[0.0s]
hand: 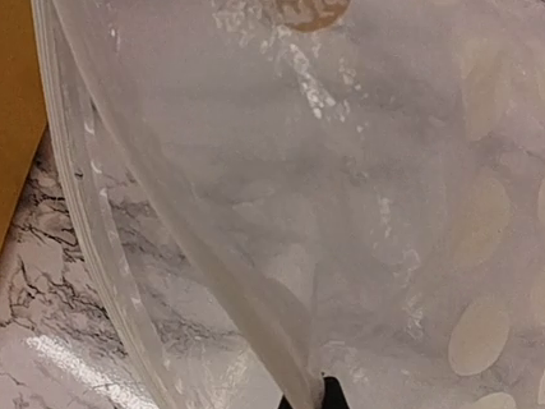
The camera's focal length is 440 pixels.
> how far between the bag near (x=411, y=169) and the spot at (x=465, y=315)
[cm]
The distance from the bag near (x=411, y=169) to the spot at (x=465, y=315) is 9.9 cm.
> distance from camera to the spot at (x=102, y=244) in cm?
From where the picture was taken, the spot at (x=102, y=244) is about 28.5 cm away.
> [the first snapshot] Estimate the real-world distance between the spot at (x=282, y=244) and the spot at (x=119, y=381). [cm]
The distance from the spot at (x=282, y=244) to the spot at (x=119, y=381) is 14.8 cm.
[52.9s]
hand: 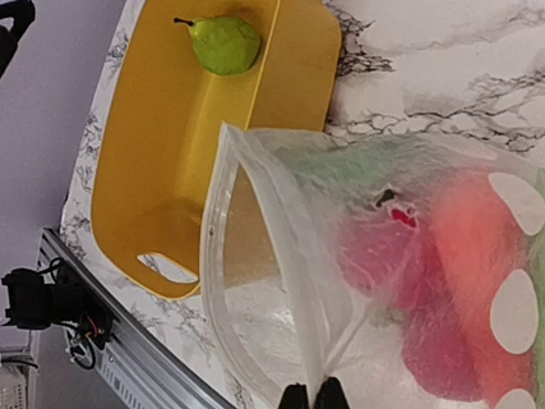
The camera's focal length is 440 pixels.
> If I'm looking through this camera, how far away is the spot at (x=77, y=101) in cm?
The spot at (x=77, y=101) has a depth from the camera of 77.0 cm.
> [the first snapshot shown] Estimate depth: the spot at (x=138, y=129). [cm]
The spot at (x=138, y=129) appears at a camera distance of 28.9 cm.
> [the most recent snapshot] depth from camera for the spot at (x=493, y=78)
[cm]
The estimated depth of the spot at (x=493, y=78) from the camera is 31.2 cm.
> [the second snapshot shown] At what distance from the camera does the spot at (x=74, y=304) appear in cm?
The spot at (x=74, y=304) lies at roughly 64.6 cm from the camera.
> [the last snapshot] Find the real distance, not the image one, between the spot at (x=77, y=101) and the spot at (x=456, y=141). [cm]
Going straight from the spot at (x=77, y=101) to the spot at (x=456, y=141) covers 70.1 cm.
